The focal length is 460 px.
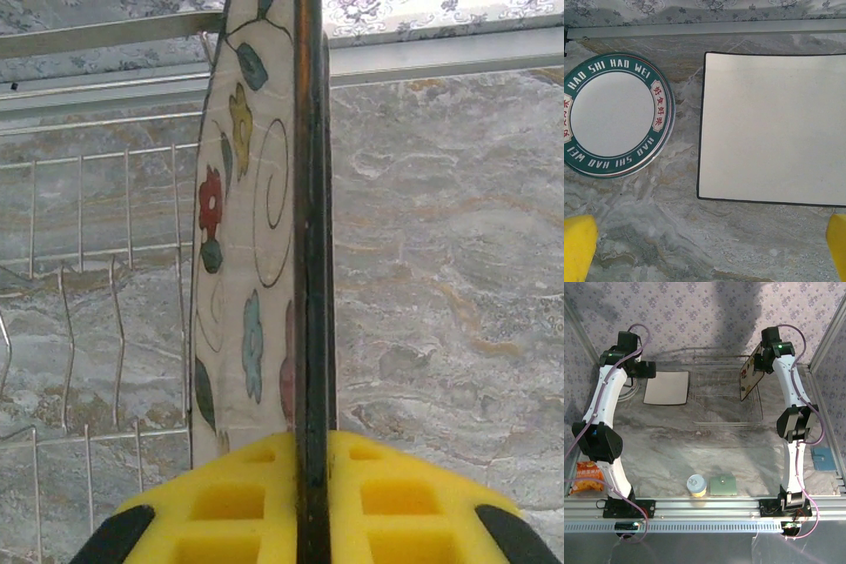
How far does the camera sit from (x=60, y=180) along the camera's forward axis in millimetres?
320

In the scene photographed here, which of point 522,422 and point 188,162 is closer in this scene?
point 522,422

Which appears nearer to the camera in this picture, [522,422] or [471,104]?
[522,422]

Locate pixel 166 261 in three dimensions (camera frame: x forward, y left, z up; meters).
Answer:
(0.306, 0.075, 0.013)

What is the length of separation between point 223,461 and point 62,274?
0.891 feet

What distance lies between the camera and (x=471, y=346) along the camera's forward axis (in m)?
0.279

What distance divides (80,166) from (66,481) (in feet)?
0.674

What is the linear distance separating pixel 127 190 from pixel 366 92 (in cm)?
17.5

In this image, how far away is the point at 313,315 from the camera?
0.226ft

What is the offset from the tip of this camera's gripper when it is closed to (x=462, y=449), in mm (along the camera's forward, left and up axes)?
(180, -103, -67)

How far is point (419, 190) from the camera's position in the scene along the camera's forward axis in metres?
0.295

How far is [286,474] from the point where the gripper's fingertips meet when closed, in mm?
22

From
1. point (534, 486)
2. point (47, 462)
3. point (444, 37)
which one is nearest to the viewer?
point (534, 486)

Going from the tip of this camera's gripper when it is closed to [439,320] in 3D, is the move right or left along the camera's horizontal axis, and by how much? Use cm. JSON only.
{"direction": "right", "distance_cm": 9.2}

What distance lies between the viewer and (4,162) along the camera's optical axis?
1.068ft

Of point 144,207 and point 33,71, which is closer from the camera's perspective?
point 144,207

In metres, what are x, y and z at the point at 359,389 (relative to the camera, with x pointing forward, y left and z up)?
(0.283, -0.049, -0.067)

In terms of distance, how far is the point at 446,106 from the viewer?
30.0 centimetres

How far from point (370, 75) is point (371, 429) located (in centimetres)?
23.8

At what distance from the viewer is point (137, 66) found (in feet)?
1.101

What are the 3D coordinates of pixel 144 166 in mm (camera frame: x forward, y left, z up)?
(315, 93, 78)

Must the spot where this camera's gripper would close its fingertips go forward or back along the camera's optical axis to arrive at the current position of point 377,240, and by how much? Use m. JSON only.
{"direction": "forward", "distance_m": 0.201}

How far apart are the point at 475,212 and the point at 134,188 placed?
0.226 meters

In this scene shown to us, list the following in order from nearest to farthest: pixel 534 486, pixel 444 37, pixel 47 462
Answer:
pixel 534 486 < pixel 47 462 < pixel 444 37

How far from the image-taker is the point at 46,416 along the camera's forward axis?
30.1cm

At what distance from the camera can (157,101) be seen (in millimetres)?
321

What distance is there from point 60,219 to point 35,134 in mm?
64
